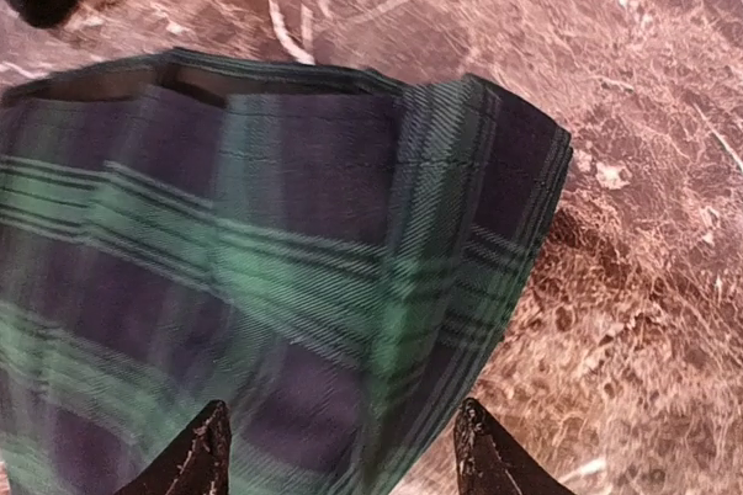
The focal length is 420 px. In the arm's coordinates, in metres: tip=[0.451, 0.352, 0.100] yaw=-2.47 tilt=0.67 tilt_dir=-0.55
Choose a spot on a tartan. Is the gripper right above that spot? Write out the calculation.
Tartan: at (162, 243)
Going straight down, the gripper lands at: (393, 362)
Error right in the picture ≈ -0.092 m
Error up in the picture ≈ 0.050 m
Picture right, in the arm's axes = (cos(yaw), sin(yaw)) = (cos(-2.47), sin(-2.47)) = (-0.783, -0.622)
Picture up, in the arm's axes = (-sin(yaw), cos(yaw)) = (0.622, -0.783)
Move = error right * picture right + error up * picture up = -0.092 * (-0.783, -0.622) + 0.050 * (0.622, -0.783) = (0.103, 0.018) m
New position = tip + move = (0.451, 0.352) + (0.103, 0.018) = (0.554, 0.370) m
Length of the move = sqrt(0.103^2 + 0.018^2) = 0.105 m
Lined up (within 0.02 m)? 0.105 >= 0.02, so no
